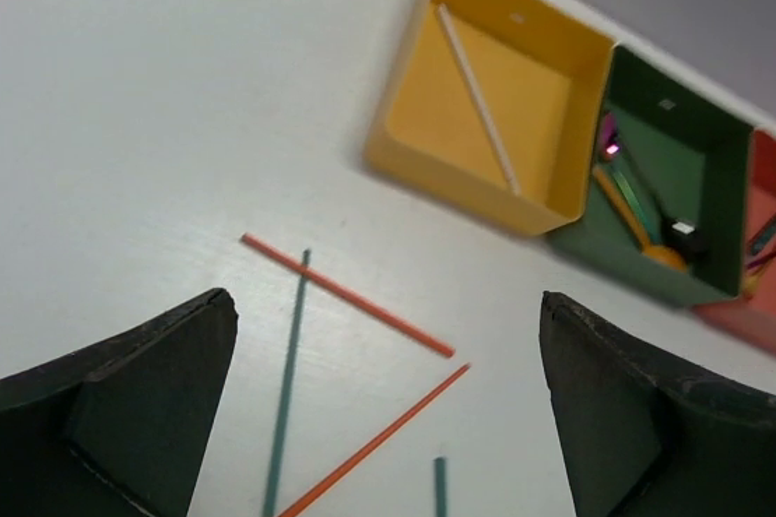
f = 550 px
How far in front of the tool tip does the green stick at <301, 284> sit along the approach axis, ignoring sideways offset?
about 15.6 cm
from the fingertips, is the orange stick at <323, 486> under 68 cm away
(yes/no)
yes
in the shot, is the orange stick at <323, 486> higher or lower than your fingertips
lower
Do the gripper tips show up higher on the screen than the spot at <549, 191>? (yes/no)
no
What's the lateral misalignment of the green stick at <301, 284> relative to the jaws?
7.4 cm left
